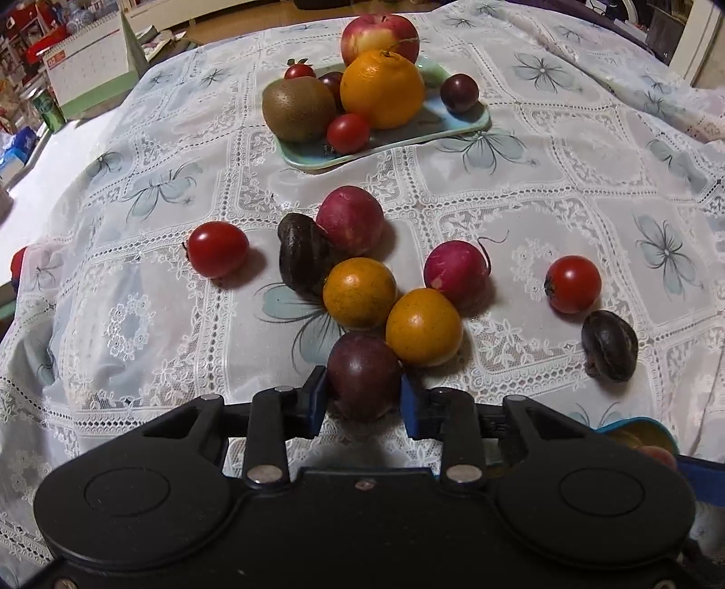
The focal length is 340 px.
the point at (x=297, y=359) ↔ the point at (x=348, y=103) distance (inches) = 8
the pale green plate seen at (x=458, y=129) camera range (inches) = 10
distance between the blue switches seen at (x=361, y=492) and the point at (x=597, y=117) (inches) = not visible
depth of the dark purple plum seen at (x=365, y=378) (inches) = 6
